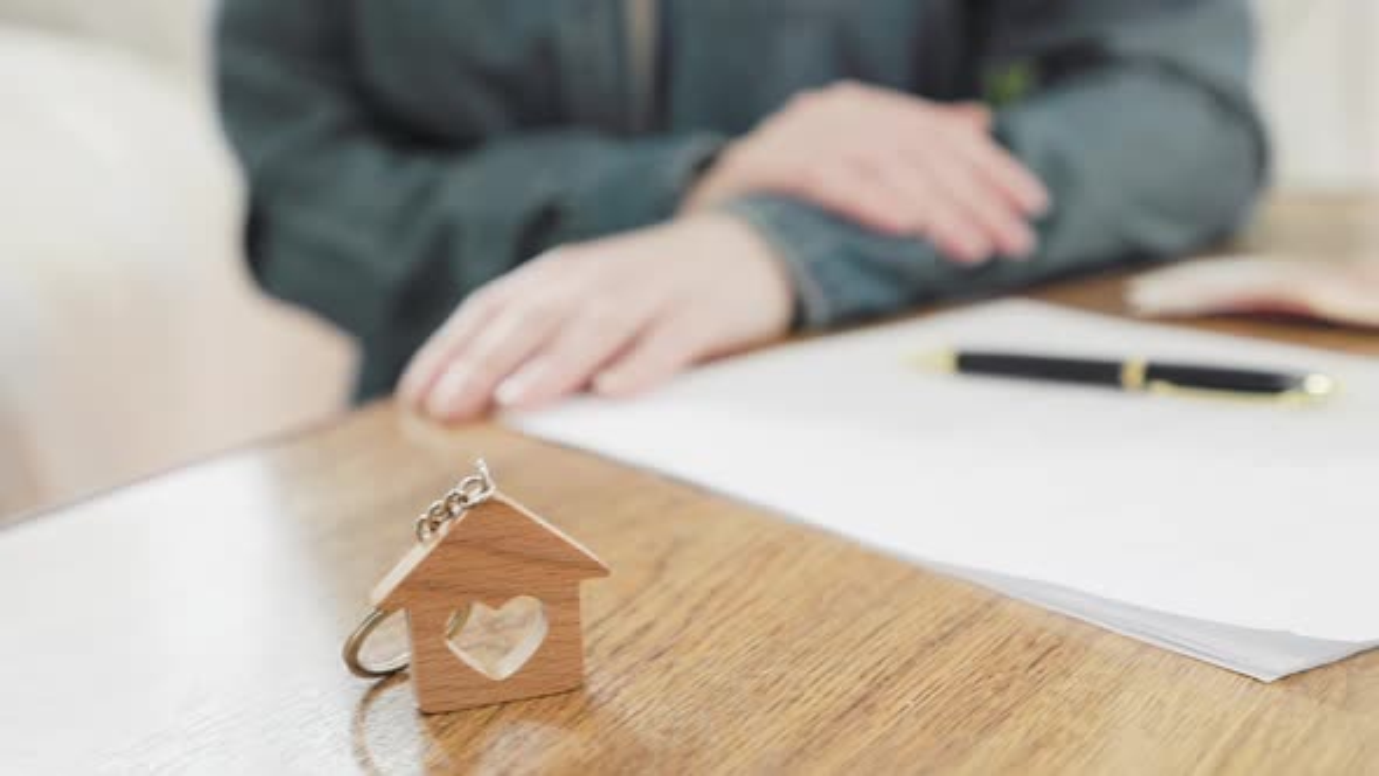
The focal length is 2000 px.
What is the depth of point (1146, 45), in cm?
82.6
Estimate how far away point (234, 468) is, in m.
0.547
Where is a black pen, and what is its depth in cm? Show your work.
Location: (1137, 375)
Opposite edges: (926, 361), (1333, 389)
Apparent size = sqrt((1333 - 926)**2 + (389 - 361)**2) = 408 px
True size ~ 11.5 cm
Depth = focal length * true size / apparent size = 2000 * 11.5 / 408 = 56.4 cm
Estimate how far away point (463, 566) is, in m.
0.393
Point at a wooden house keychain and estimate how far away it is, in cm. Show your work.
Location: (482, 604)
Opposite edges: (417, 702), (543, 520)
Apparent size = sqrt((543 - 417)**2 + (702 - 520)**2) = 221 px
True size ~ 4.4 cm
Depth = focal length * true size / apparent size = 2000 * 4.4 / 221 = 39.8 cm
